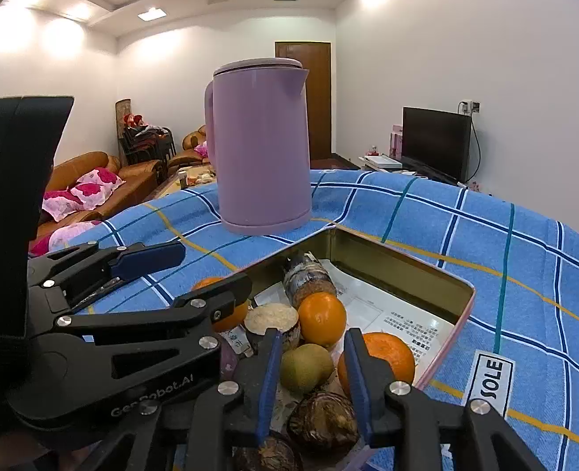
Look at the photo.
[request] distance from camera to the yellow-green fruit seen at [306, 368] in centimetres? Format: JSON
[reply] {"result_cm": 14.9}
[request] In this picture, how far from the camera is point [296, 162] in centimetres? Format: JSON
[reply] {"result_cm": 34.5}
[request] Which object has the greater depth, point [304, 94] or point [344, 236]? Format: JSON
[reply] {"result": "point [304, 94]"}
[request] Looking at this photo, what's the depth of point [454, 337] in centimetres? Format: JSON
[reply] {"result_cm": 13.5}
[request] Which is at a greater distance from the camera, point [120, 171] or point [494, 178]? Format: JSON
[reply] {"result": "point [120, 171]"}
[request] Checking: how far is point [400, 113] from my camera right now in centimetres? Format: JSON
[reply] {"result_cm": 226.6}
